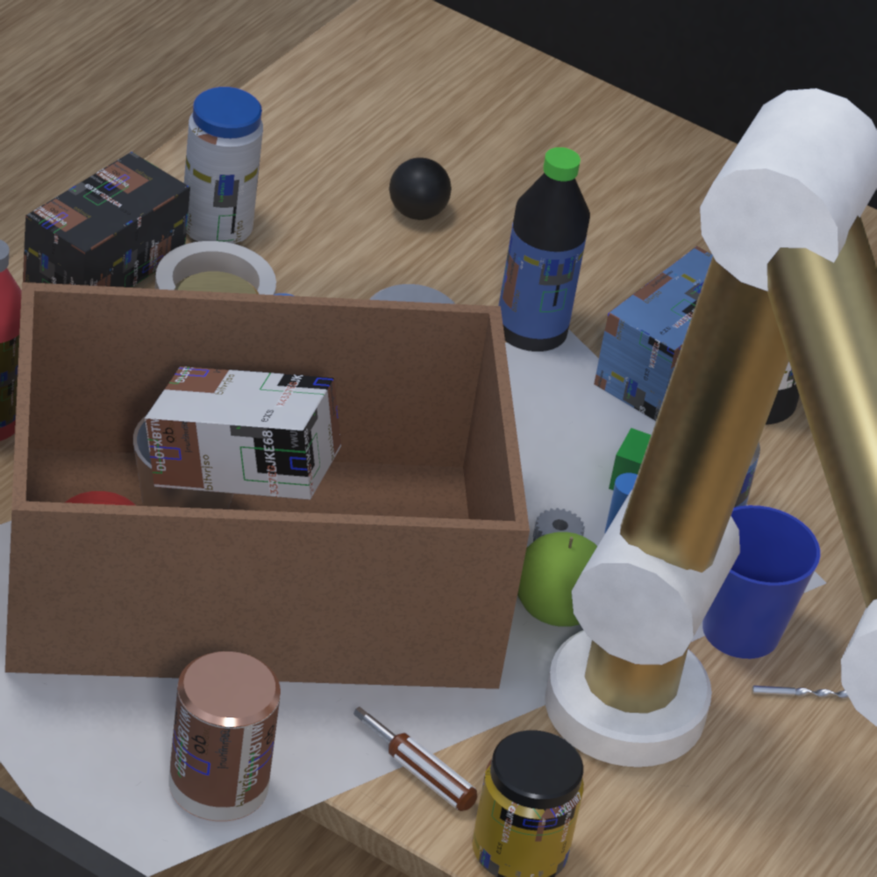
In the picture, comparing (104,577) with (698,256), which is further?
(698,256)

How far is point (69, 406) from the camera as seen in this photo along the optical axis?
2.55 metres

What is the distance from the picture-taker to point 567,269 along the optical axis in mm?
2700

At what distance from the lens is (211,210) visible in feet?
9.11

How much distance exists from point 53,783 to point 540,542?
433mm

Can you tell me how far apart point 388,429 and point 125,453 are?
0.711 feet

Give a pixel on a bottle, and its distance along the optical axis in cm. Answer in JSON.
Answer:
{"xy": [545, 256], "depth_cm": 268.4}

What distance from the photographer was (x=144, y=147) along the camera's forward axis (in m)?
3.92

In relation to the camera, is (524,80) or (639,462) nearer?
(639,462)

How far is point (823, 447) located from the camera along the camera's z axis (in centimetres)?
205.7

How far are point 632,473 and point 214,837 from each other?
0.52 m

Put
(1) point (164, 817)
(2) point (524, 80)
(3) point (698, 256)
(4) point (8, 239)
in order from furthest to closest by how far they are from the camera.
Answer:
(4) point (8, 239) > (2) point (524, 80) > (3) point (698, 256) > (1) point (164, 817)

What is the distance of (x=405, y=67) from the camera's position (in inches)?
120.14

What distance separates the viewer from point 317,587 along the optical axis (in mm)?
2356

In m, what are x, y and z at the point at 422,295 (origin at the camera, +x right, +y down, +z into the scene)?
(-0.014, -0.124, 2.738)

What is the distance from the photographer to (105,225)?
269.1cm

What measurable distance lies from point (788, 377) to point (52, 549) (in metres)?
0.70

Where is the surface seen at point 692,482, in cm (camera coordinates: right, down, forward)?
(18.0, 3.1, 223.1)
